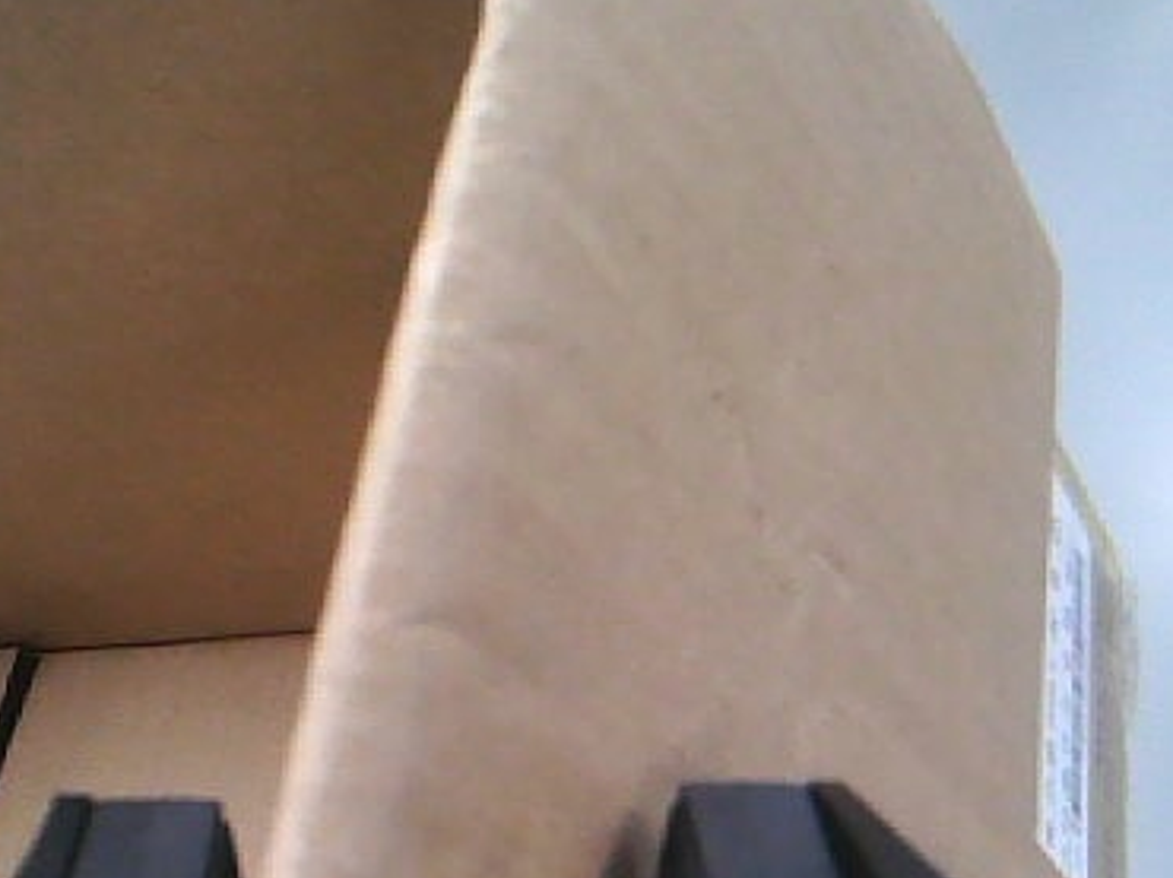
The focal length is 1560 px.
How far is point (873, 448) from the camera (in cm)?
16.0
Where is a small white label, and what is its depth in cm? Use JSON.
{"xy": [1073, 616], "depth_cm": 22.5}
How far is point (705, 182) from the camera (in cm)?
13.0
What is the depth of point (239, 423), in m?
0.297
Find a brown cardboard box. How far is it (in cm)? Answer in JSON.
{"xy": [261, 172], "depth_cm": 21.3}
